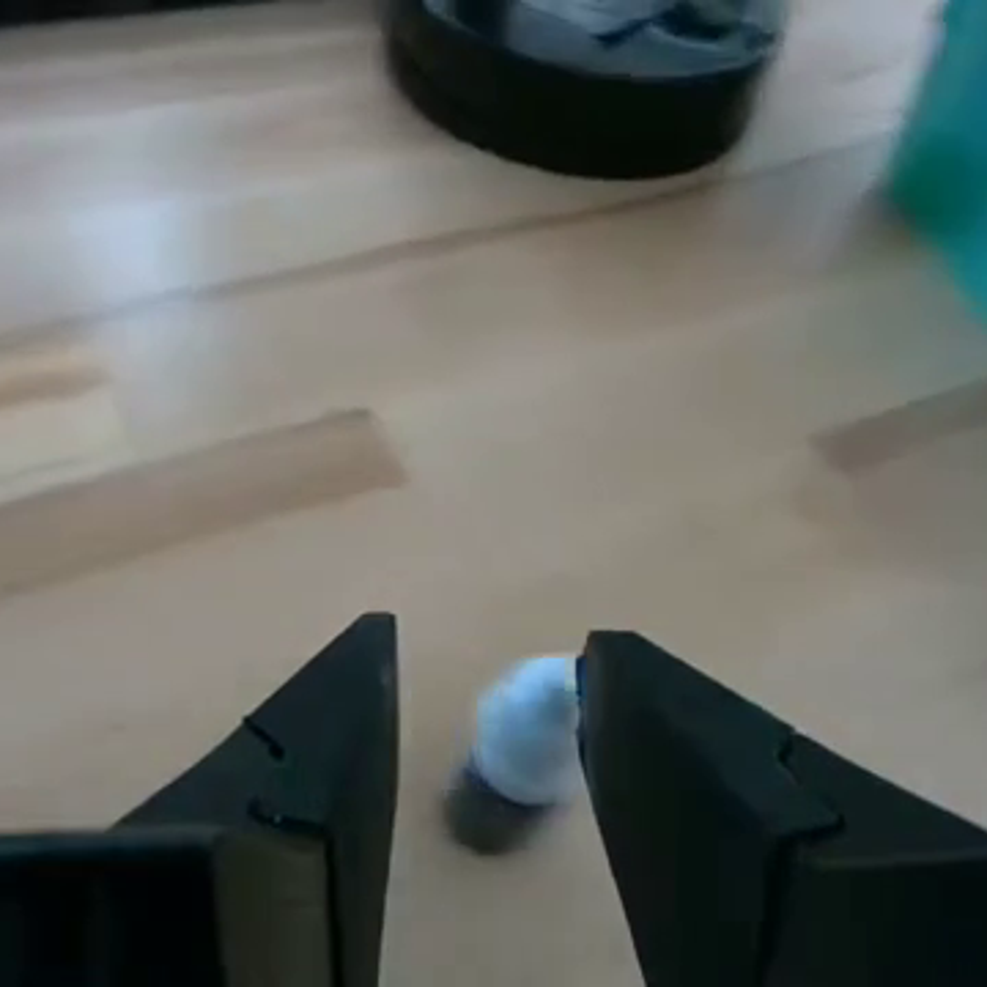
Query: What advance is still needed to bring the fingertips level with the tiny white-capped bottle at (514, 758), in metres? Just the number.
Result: 0.017
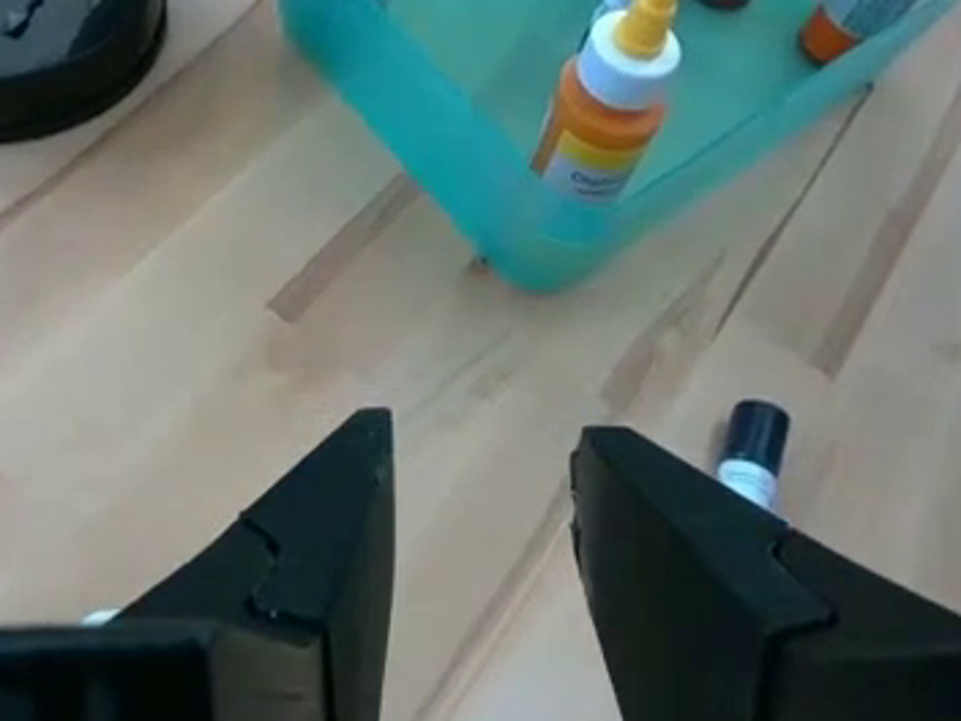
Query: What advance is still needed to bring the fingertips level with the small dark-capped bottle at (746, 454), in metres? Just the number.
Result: 0.156
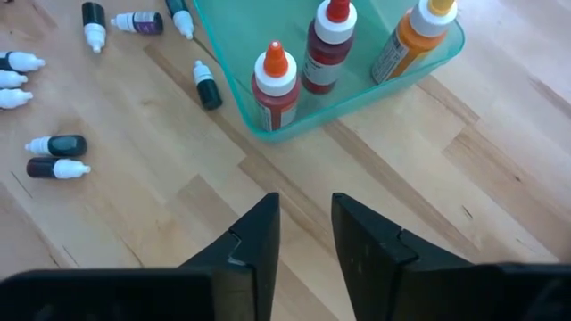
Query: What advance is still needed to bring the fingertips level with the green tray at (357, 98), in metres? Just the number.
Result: 0.150
